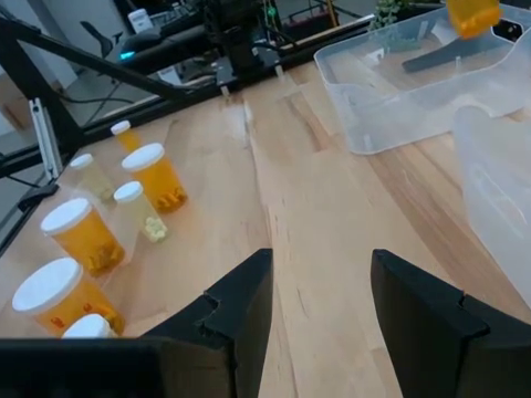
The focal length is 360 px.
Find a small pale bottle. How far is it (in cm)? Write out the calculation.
Pixel: (129, 197)
Endpoints: (123, 186), (163, 239)
Size in the image = √((163 − 123)² + (239 − 186)²) = 66 px
True size ≈ 6.5 cm
Distance from the camera = focal length × true size / size in the image = 360 × 6.5 / 66 = 35.5 cm
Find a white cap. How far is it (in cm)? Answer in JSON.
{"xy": [48, 285], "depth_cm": 24.1}
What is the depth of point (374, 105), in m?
0.332
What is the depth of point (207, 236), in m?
0.343
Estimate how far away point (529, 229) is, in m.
0.167
